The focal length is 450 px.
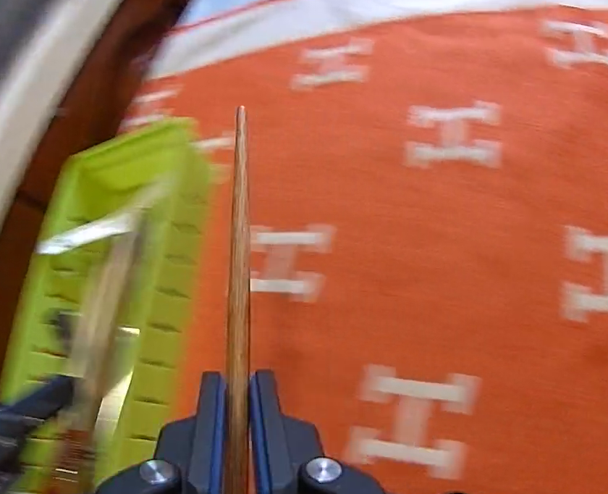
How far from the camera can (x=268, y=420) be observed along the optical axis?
0.094 m

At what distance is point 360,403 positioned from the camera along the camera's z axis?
0.629 feet

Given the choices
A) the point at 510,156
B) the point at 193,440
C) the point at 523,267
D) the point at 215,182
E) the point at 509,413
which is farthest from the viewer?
the point at 215,182

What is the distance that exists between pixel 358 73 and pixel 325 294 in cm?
15.2

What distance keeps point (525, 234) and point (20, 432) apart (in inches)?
9.76

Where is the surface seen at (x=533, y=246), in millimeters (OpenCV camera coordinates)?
(108, -1, 188)

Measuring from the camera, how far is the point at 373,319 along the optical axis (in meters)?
0.206

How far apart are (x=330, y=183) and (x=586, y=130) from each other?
151 millimetres

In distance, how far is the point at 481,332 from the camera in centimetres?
18.3

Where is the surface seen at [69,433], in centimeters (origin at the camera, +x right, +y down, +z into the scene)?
(-14.9, 12.1, 23.8)

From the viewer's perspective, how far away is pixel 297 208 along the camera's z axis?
25.3 centimetres

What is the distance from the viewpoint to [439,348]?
18.8 cm

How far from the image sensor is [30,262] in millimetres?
356

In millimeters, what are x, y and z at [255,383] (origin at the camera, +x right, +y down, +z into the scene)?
(-12, 35, 111)

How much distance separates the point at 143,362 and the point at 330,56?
0.780 ft

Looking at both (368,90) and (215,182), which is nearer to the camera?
(368,90)

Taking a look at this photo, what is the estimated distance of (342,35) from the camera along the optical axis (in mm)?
303

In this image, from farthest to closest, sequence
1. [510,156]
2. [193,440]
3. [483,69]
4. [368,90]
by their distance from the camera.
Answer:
1. [368,90]
2. [483,69]
3. [510,156]
4. [193,440]

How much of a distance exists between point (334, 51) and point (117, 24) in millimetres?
288

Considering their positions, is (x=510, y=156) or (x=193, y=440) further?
(x=510, y=156)

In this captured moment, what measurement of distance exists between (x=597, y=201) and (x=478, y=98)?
0.090 metres

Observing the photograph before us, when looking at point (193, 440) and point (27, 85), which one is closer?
point (193, 440)

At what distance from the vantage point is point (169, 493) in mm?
69
